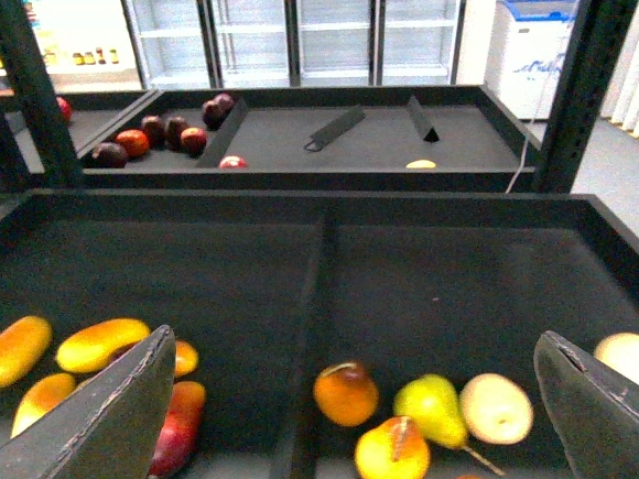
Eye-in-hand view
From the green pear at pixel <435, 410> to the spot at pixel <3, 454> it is fifty centimetres.
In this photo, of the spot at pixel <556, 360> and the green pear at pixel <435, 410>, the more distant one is the green pear at pixel <435, 410>.
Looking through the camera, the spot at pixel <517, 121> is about one hundred twenty-four centimetres away.
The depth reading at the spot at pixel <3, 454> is six centimetres.
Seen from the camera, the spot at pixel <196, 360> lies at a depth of sixty-one centimetres.
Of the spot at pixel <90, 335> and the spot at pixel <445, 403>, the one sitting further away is the spot at pixel <90, 335>.
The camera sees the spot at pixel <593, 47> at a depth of seventy-five centimetres.
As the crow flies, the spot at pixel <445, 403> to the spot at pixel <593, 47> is sixty-six centimetres.
